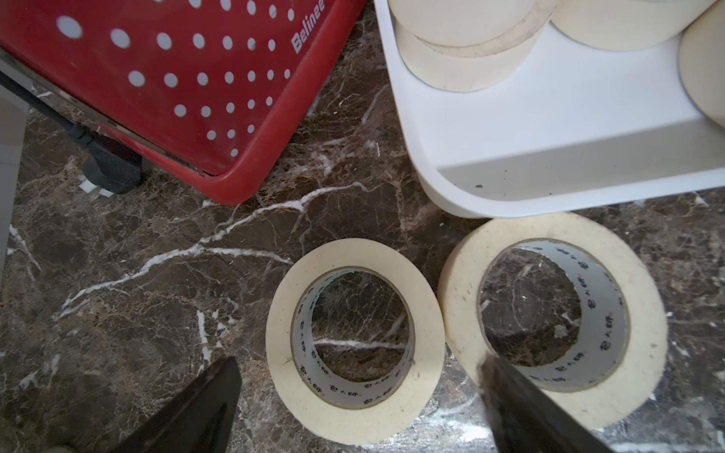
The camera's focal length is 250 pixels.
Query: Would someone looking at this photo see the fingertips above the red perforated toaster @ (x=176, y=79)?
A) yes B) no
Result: B
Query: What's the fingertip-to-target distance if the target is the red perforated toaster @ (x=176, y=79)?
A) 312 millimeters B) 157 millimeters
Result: B
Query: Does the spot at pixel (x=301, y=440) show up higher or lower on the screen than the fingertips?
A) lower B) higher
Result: A
